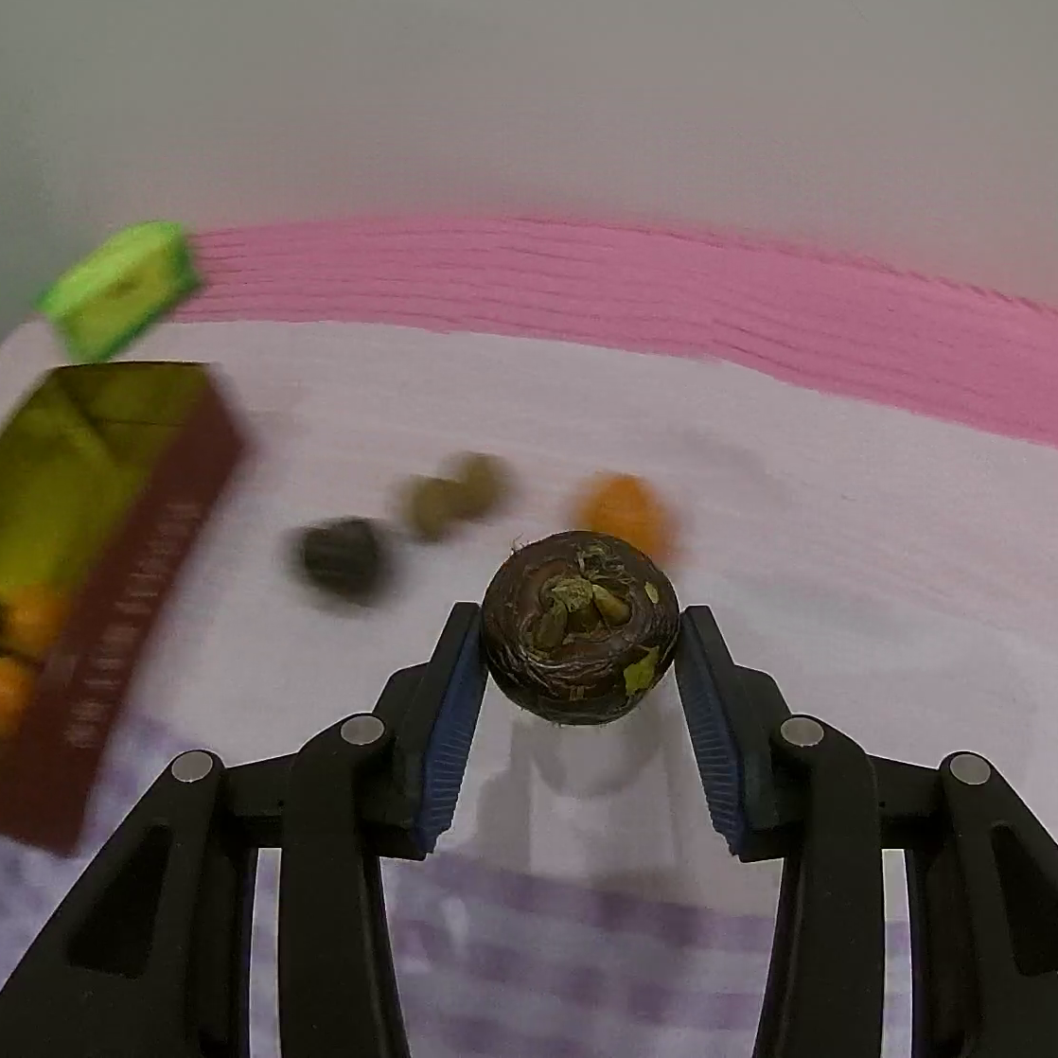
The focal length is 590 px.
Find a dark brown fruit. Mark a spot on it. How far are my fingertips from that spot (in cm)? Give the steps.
Where the fingertips would meet: pixel (582, 627), depth ≈ 12.9 cm
Dark brown fruit: pixel (578, 615), depth ≈ 10.8 cm
Forward = object depth − fingertip depth = 10.8 − 12.9 = -2.1 cm
Right of the fingertips ≈ -0.1 cm
Down from the fingertips ≈ -0.8 cm
Distance = √(forward² + right² + down²) = √((-2.1)² + (-0.1)² + (-0.8)²) = 2.2 cm
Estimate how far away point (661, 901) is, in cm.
13.6
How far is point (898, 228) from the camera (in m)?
0.344
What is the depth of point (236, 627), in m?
0.202
